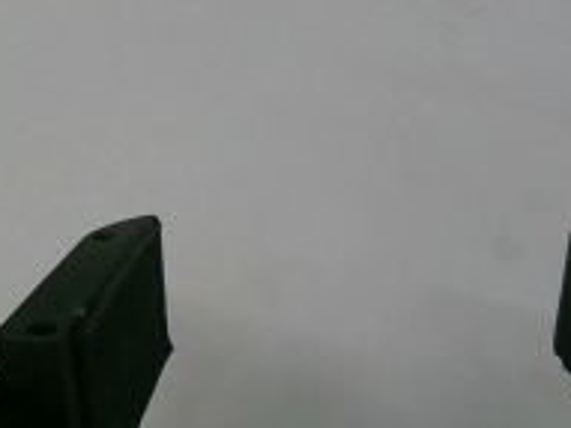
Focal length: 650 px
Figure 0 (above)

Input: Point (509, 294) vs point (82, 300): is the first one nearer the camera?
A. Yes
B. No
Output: B
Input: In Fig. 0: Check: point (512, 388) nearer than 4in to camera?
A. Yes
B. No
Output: B
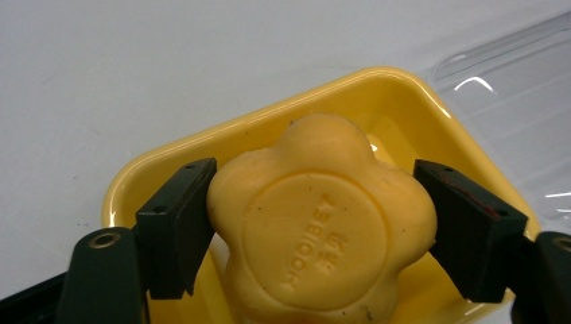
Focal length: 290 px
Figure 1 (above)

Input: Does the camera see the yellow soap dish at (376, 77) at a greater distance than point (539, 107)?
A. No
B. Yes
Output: A
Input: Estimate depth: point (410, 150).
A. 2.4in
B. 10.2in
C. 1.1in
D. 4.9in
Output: D
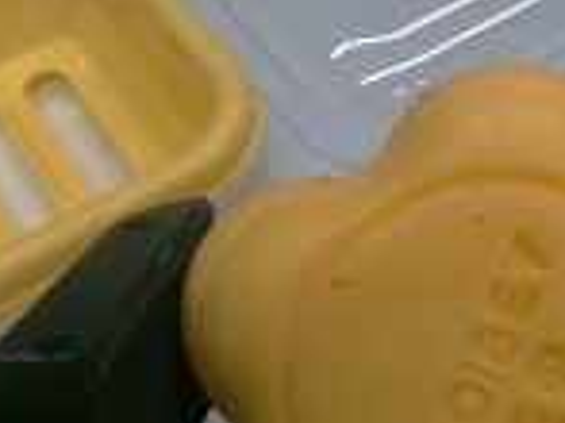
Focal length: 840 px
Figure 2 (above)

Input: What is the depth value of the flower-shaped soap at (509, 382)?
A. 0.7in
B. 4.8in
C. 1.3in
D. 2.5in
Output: D
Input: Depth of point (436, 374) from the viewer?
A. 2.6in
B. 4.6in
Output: A
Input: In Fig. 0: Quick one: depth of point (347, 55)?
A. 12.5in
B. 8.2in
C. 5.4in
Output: B
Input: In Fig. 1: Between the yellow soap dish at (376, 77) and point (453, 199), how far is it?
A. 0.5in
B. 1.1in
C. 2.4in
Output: C
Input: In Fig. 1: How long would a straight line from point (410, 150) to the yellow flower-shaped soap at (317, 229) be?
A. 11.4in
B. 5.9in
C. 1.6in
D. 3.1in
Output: D
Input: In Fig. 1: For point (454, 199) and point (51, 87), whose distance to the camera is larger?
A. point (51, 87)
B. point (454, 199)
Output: A
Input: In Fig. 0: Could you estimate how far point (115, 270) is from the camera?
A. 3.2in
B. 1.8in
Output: A
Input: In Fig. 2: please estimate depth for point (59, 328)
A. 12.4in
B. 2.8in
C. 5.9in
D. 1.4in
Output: B
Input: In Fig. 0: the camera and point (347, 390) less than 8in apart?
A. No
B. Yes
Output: B
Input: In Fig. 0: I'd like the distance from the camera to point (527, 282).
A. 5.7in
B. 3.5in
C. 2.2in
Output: A
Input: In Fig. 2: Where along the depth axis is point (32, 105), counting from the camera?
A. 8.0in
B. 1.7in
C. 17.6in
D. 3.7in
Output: A
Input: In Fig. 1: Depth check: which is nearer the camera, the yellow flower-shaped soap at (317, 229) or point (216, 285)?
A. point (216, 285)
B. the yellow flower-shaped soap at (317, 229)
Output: B
